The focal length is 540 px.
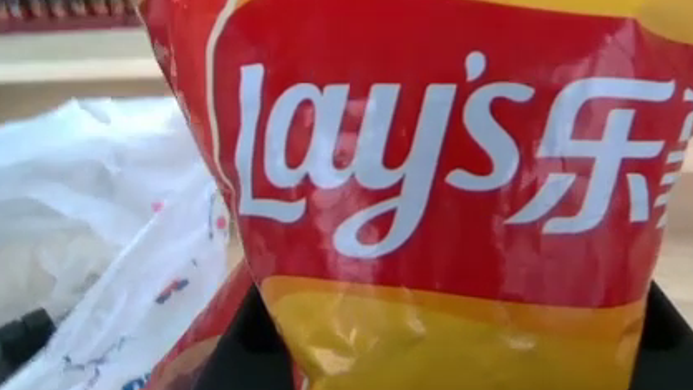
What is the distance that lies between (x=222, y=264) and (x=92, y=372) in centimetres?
12.0

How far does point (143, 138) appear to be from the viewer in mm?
485

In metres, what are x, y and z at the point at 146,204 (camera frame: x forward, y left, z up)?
(0.494, 0.170, -0.009)

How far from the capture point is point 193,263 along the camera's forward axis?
414 mm

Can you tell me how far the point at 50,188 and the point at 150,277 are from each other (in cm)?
17.2

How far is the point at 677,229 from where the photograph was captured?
0.49m

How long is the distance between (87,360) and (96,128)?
21.0cm

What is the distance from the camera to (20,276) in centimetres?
54.3

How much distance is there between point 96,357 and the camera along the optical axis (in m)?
0.35

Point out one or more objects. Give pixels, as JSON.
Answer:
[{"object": "chip bag", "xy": [451, 160]}]

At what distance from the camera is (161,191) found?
1.602 ft

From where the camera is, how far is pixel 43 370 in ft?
1.07

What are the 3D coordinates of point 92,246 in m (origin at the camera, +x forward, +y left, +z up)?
(0.519, 0.227, -0.047)

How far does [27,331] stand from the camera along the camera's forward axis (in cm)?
44.2

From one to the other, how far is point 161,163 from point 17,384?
21.7cm
